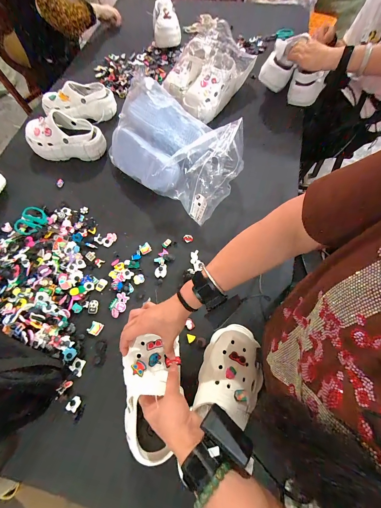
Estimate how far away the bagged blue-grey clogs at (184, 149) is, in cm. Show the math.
Opposite edges: (118, 116), (240, 171)
Physical size ≈ 38.2 cm
Size in the image = √((240 - 118)² + (171 - 116)²) = 134 px
Focal length ≈ 220 px
Distance from the camera = focal length × physical size / size in the image = 220 × 38.2 / 134 = 62.7 cm
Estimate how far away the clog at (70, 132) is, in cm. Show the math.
Opposite edges: (24, 137), (104, 137)
Physical size ≈ 25.2 cm
Size in the image = 104 - 24 = 80 px
Distance from the camera = focal length × physical size / size in the image = 220 × 25.2 / 80 = 69.3 cm
